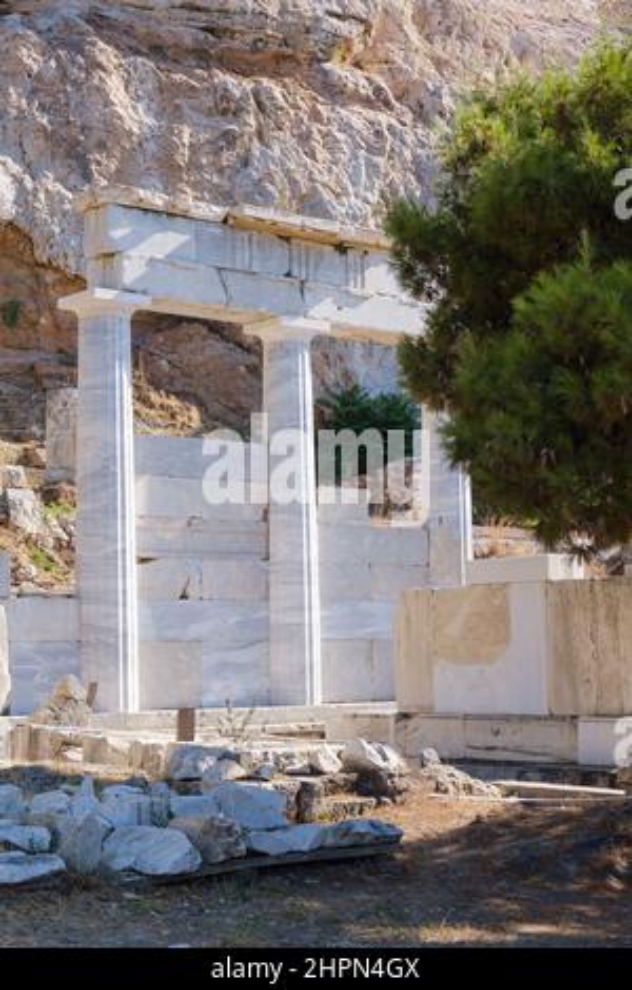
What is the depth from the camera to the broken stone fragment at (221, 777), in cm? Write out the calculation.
Opposite edges: (200, 787), (247, 770)
Physical size parallel to the image plane ≈ 39.8 cm
Size in the image = sqrt((247 - 200)^2 + (787 - 770)^2) = 50 px
Focal length ≈ 1500 px
Depth = focal length * physical size / size in the image = 1500 * 39.8 / 50 = 1194.0 cm
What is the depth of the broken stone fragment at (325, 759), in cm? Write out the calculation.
Opposite edges: (309, 762), (342, 762)
Physical size parallel to the image plane ≈ 28.2 cm
Size in the image = 342 - 309 = 33 px
Depth = focal length * physical size / size in the image = 1500 * 28.2 / 33 = 1281.8 cm
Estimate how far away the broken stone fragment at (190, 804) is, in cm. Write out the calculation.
Opposite edges: (169, 806), (217, 806)
Physical size parallel to the image plane ≈ 31.4 cm
Size in the image = 217 - 169 = 48 px
Depth = focal length * physical size / size in the image = 1500 * 31.4 / 48 = 981.2 cm
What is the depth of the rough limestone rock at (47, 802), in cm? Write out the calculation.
Opposite edges: (29, 804), (70, 800)
Physical size parallel to the image plane ≈ 28.3 cm
Size in the image = sqrt((70 - 29)^2 + (804 - 800)^2) = 41 px
Depth = focal length * physical size / size in the image = 1500 * 28.3 / 41 = 1035.4 cm
